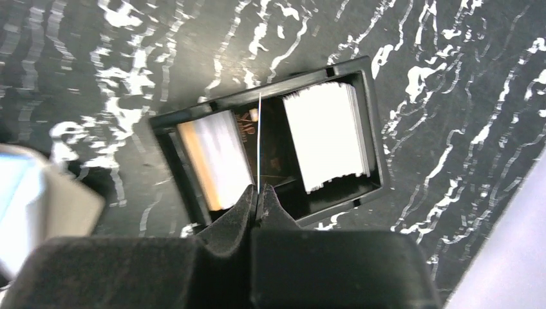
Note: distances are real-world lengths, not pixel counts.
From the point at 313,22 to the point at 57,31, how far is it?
8.79 inches

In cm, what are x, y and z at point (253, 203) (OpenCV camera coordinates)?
(-0.8, 1.8, 11.1)

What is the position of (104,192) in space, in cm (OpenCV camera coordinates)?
(-16.1, 3.4, 26.5)

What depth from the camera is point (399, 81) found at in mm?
308

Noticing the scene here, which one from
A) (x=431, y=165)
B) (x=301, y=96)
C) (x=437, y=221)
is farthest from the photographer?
(x=437, y=221)

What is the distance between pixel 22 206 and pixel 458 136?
1.528ft

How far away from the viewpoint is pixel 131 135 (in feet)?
0.847

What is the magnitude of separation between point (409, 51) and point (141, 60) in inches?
10.77

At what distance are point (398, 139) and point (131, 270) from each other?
0.339 metres

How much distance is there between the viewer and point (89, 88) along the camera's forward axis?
24.1 cm

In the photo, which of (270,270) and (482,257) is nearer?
(270,270)

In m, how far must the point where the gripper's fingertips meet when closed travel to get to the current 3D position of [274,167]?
0.131

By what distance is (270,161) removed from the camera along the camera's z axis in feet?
0.900

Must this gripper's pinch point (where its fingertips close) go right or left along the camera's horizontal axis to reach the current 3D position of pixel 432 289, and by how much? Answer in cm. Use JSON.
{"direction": "right", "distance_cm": 2.5}

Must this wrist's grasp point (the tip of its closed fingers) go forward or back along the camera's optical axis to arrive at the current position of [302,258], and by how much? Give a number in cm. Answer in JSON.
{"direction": "back", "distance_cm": 11.8}

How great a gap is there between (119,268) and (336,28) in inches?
11.67

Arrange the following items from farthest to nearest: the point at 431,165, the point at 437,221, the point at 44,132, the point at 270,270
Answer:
the point at 437,221, the point at 431,165, the point at 44,132, the point at 270,270

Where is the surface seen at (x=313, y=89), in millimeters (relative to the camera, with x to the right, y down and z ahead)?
(32, -53, 219)

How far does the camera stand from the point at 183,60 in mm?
253

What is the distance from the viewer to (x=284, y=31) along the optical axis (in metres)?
0.267

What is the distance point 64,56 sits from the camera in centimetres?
23.1

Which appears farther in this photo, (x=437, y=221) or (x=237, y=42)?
(x=437, y=221)

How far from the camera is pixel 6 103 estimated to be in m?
0.230

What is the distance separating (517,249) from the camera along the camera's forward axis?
1.287ft

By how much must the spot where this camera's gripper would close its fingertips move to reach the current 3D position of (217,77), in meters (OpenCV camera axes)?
(-0.045, -0.093, 0.114)

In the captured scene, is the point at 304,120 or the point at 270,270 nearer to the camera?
the point at 270,270

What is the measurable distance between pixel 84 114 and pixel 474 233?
0.498 metres
